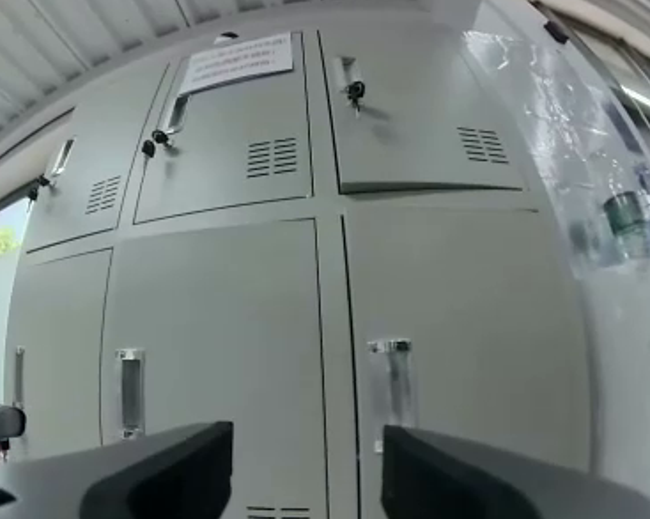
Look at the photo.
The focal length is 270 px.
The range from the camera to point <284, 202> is 323 millimetres.
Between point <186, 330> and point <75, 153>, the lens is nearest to point <186, 330>.
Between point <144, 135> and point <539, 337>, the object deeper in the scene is point <144, 135>.
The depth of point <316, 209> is 316 millimetres.
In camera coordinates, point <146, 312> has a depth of 280 millimetres.
